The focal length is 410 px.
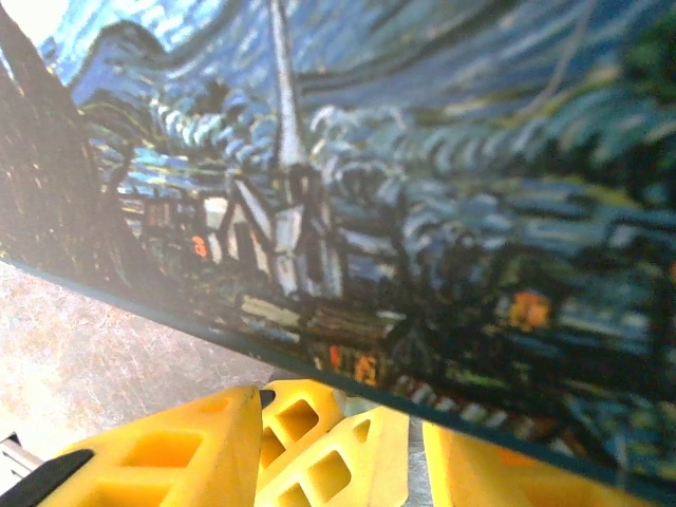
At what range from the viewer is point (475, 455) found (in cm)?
6.3

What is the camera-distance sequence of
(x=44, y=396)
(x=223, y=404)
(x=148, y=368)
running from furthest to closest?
(x=44, y=396) > (x=148, y=368) > (x=223, y=404)

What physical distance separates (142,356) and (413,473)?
16.6 cm

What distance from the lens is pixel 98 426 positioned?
0.310 meters

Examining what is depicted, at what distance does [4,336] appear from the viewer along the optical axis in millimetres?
366

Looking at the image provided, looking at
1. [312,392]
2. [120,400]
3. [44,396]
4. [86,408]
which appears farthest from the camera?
[44,396]

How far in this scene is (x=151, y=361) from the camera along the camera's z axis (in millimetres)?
230

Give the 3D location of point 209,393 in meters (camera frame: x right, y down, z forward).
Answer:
(-0.067, 0.072, 0.207)

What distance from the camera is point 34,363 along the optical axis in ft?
1.137

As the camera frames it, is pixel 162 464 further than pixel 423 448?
No

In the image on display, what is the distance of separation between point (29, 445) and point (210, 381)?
399 mm

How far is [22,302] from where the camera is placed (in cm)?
31.3

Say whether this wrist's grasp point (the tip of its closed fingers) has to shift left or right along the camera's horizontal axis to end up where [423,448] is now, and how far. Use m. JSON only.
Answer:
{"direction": "right", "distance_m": 0.027}

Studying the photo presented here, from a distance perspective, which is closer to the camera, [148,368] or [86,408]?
[148,368]

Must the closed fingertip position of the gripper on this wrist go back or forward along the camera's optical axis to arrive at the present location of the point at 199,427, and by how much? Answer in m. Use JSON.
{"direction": "back", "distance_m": 0.022}

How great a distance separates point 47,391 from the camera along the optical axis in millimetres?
352

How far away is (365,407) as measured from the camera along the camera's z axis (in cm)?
12.2

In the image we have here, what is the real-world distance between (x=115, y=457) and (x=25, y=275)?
0.299 m

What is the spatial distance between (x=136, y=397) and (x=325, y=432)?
0.618 feet

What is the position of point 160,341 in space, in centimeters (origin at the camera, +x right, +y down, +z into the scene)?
(-9.6, 4.8, 21.7)

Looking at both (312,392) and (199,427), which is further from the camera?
(312,392)

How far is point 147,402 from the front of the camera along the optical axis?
25.0cm

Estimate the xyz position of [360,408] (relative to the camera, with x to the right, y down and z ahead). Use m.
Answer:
(0.005, 0.047, 0.122)

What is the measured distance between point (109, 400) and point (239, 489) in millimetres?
259

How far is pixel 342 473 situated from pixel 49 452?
0.440 metres

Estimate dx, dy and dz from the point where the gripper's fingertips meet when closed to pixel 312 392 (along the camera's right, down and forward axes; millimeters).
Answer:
(-10, 9, 35)

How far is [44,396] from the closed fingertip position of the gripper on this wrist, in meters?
0.386
